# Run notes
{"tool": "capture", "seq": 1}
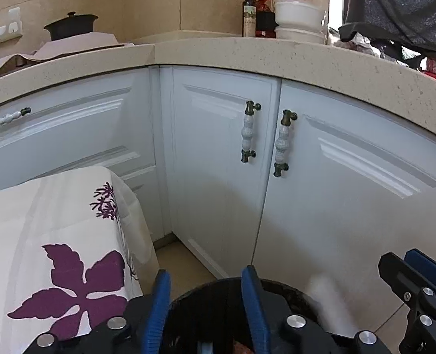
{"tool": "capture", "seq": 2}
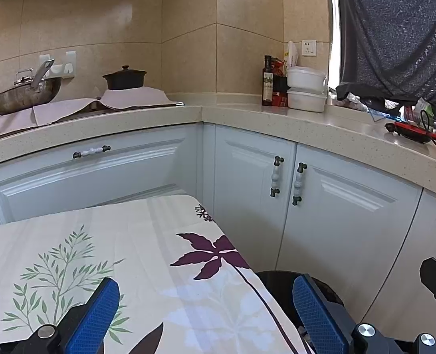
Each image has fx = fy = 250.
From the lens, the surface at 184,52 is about 109 centimeters away.
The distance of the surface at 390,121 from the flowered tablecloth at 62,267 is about 113 centimeters.
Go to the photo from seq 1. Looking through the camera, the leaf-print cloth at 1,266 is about 15 centimeters away.
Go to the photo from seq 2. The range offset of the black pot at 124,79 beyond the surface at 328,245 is 32 centimeters.
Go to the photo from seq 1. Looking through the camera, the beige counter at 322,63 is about 28 centimeters away.
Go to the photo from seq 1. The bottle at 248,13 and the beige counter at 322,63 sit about 58 centimeters from each other.
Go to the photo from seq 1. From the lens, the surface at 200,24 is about 71 centimeters away.
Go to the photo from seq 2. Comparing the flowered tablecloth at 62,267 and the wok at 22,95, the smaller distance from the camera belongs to the flowered tablecloth.
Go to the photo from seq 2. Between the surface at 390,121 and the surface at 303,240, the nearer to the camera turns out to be the surface at 303,240.
